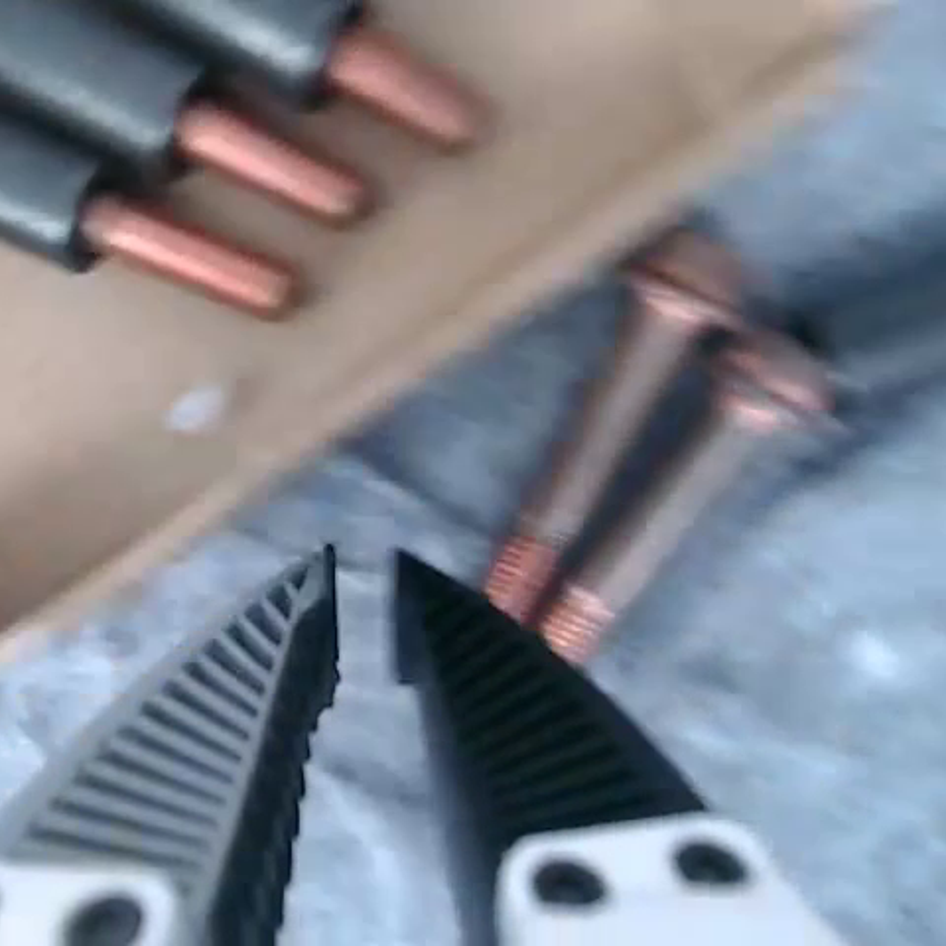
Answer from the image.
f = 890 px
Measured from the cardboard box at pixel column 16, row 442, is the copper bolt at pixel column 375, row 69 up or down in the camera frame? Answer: Up
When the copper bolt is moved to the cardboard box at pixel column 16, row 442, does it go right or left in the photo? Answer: Left
